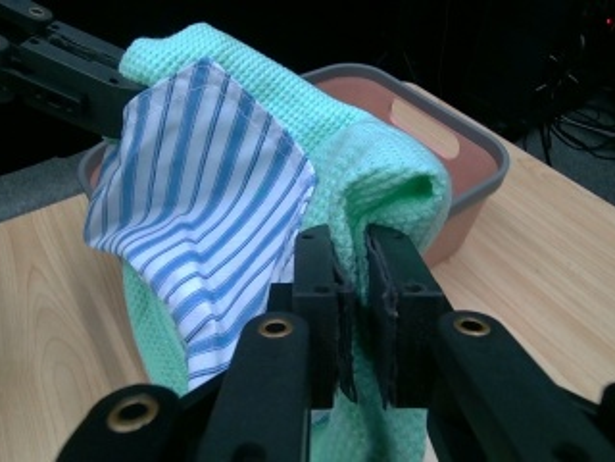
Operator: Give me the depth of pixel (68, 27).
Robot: Approx. 6.3 in.
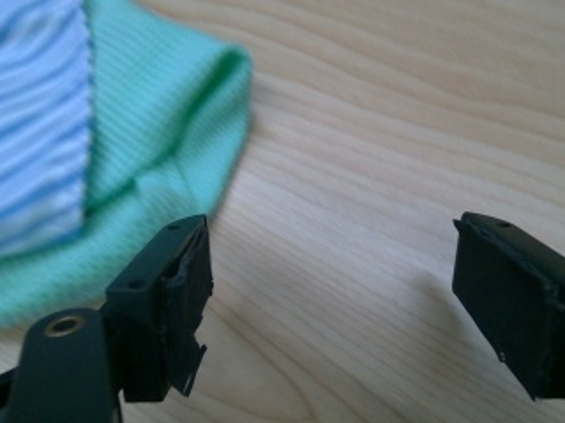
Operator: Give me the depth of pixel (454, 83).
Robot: Approx. 5.7 in.
